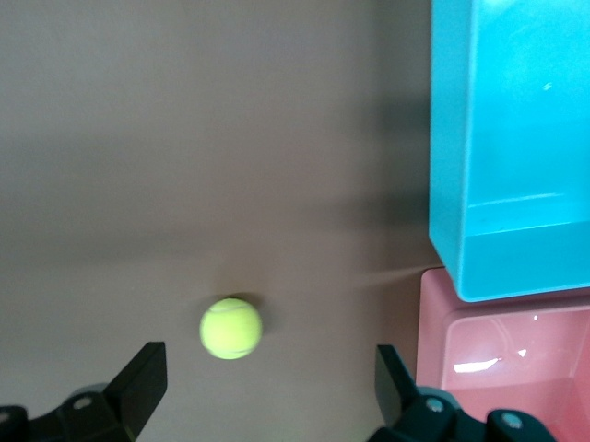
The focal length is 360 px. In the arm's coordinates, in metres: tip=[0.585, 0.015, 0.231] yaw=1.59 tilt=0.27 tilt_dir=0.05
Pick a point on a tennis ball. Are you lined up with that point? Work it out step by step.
Tennis ball: at (230, 329)
Where the gripper would land: (282, 195)
Error right in the image ≈ -0.060 m
Error up in the image ≈ -0.144 m
Image right, in the arm's axes = (cos(yaw), sin(yaw)) = (cos(1.59), sin(1.59)) = (-0.019, 1.000)
Image up, in the arm's axes = (-sin(yaw), cos(yaw)) = (-1.000, -0.019)
Move = error right * image right + error up * image up = -0.060 * (-0.019, 1.000) + (-0.144) * (-1.000, -0.019) = (0.145, -0.057) m
Goal = tip + move = (0.585, 0.015) + (0.145, -0.057) = (0.730, -0.042) m
Length of the move = sqrt(0.145^2 + (-0.057)^2) = 0.156 m
Lined up (within 0.02 m)? 0.156 >= 0.02, so no
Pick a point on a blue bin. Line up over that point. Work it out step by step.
Blue bin: at (516, 139)
Where the gripper would land: (282, 195)
Error right in the image ≈ 0.242 m
Error up in the image ≈ 0.057 m
Image right, in the arm's axes = (cos(yaw), sin(yaw)) = (cos(1.59), sin(1.59)) = (-0.019, 1.000)
Image up, in the arm's axes = (-sin(yaw), cos(yaw)) = (-1.000, -0.019)
Move = error right * image right + error up * image up = 0.242 * (-0.019, 1.000) + 0.057 * (-1.000, -0.019) = (-0.062, 0.241) m
Goal = tip + move = (0.585, 0.015) + (-0.062, 0.241) = (0.523, 0.256) m
Length of the move = sqrt((-0.062)^2 + 0.241^2) = 0.249 m
Lined up already (within 0.02 m)? 0.249 >= 0.02, so no
